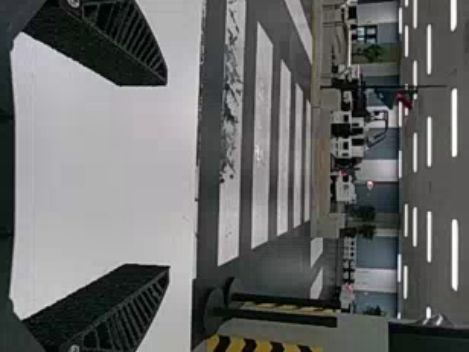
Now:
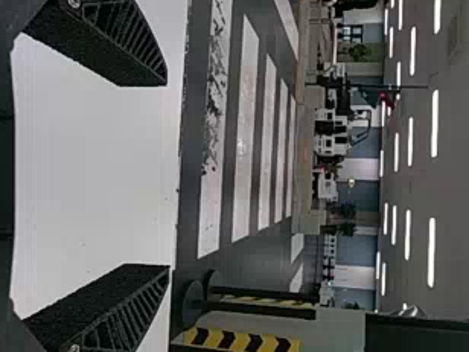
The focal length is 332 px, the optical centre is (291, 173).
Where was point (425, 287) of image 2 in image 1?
[449, 290]
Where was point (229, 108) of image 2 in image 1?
[245, 116]
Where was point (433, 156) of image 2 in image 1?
[453, 155]
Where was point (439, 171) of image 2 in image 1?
[460, 171]
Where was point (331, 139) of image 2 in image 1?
[348, 141]
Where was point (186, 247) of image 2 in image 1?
[206, 255]
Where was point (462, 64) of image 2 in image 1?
out of view
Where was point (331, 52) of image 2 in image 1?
[345, 54]
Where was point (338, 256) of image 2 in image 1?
[358, 259]
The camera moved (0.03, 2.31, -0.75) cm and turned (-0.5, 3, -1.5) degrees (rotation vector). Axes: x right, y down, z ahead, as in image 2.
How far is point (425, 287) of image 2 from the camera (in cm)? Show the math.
Match in image 1: (449, 290)
Lens distortion: small
Without the rotation = (449, 290) rotated by (0.5, -3, 1.5) degrees = (425, 288)
Parallax in y = 288 - 287 = 1 px, too small to triangulate
Depth ~ 639.8 cm
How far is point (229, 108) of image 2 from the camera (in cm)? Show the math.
Match in image 1: (245, 116)
Lens distortion: small
Without the rotation = (245, 116) rotated by (0.5, -3, 1.5) degrees = (229, 111)
Parallax in y = 111 - 108 = 3 px, too small to triangulate
Depth ~ 296.7 cm
